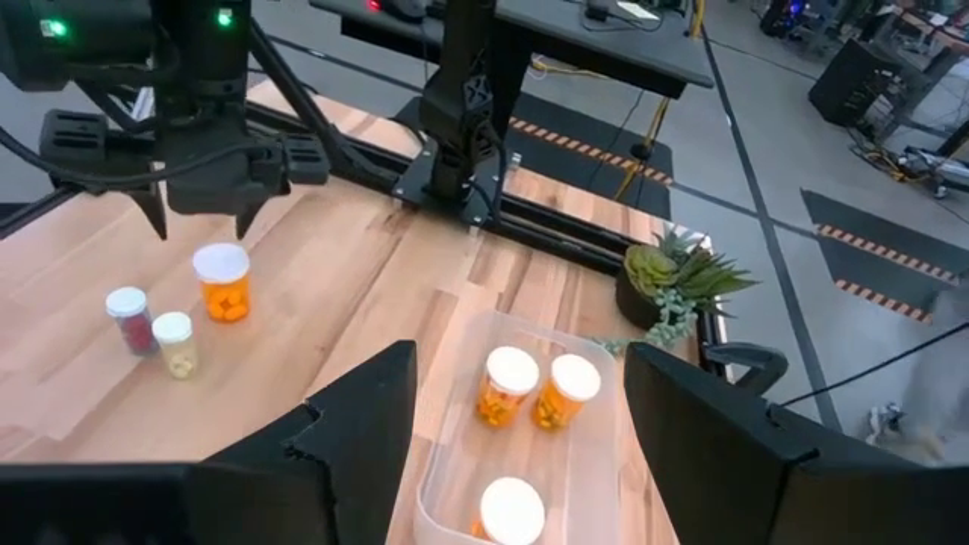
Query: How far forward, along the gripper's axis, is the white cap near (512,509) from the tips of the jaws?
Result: about 6.4 inches
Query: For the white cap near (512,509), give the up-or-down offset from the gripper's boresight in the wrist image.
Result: down 8.4 inches
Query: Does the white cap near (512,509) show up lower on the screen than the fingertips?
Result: yes
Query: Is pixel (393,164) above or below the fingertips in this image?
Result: above
